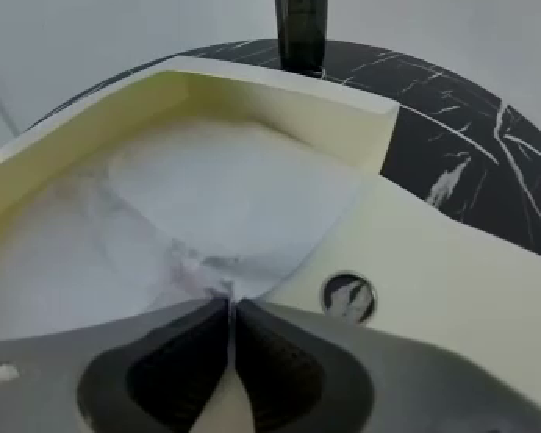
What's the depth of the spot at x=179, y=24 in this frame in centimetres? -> ~82.3 centimeters
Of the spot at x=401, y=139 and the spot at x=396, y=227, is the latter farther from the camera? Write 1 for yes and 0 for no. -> 0
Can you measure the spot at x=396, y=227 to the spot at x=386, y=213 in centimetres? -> ~1.2 centimeters
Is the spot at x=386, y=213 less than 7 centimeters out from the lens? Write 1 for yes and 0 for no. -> 0
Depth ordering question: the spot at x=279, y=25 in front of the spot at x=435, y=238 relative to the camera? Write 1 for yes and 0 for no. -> 0
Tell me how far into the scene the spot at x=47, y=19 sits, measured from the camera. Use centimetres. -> ~46.4 centimeters
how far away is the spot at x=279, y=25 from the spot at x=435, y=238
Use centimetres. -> ~33.9 centimeters
